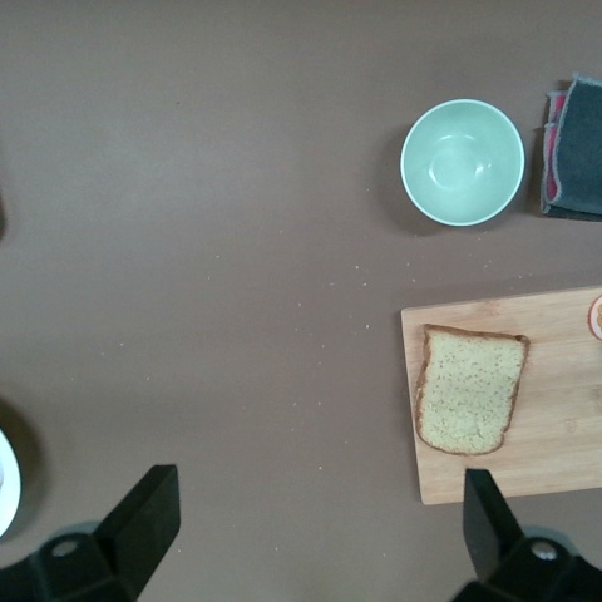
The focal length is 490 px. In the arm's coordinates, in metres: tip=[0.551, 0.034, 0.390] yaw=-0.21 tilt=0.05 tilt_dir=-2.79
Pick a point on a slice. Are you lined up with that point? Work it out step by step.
Slice: pixel (468, 385)
Going straight down, the gripper lands at: (359, 306)
Offset right in the image: about 0.120 m
Offset up in the image: about -0.088 m
Image right, in the arm's axes = (cos(yaw), sin(yaw)) = (cos(-0.21), sin(-0.21)) = (0.978, -0.208)
Image up, in the arm's axes = (-sin(yaw), cos(yaw)) = (0.208, 0.978)
Move = offset right * image right + offset up * image up = 0.120 * (0.978, -0.208) + (-0.088) * (0.208, 0.978) = (0.099, -0.111) m
Target = tip + move = (0.551, 0.034) + (0.099, -0.111) = (0.650, -0.077) m
Length of the move = sqrt(0.099^2 + (-0.111)^2) = 0.149 m
Lined up (within 0.02 m)? 0.149 >= 0.02, so no
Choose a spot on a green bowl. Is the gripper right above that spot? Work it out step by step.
Green bowl: pixel (462, 162)
Going straight down, the gripper lands at: (359, 306)
Offset right in the image: about 0.111 m
Offset up in the image: about 0.155 m
Image right, in the arm's axes = (cos(yaw), sin(yaw)) = (cos(-0.21), sin(-0.21)) = (0.978, -0.208)
Image up, in the arm's axes = (-sin(yaw), cos(yaw)) = (0.208, 0.978)
Move = offset right * image right + offset up * image up = 0.111 * (0.978, -0.208) + 0.155 * (0.208, 0.978) = (0.141, 0.129) m
Target = tip + move = (0.551, 0.034) + (0.141, 0.129) = (0.692, 0.163) m
Length of the move = sqrt(0.141^2 + 0.129^2) = 0.191 m
Lined up (within 0.02 m)? 0.191 >= 0.02, so no
